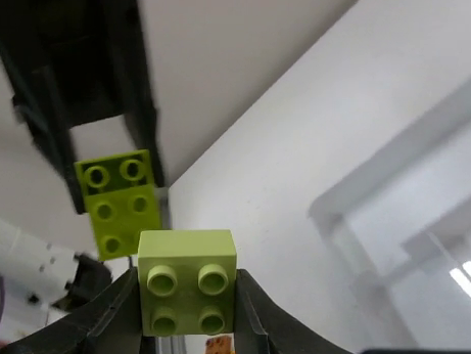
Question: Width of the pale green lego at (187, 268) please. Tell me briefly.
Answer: Roughly 30 millimetres.

